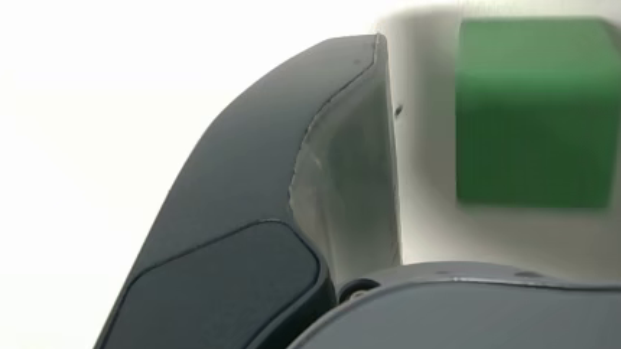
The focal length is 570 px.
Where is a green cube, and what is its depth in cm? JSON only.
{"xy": [540, 84], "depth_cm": 13.2}
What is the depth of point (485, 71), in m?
0.14
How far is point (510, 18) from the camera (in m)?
0.17
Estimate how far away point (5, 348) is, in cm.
28.1
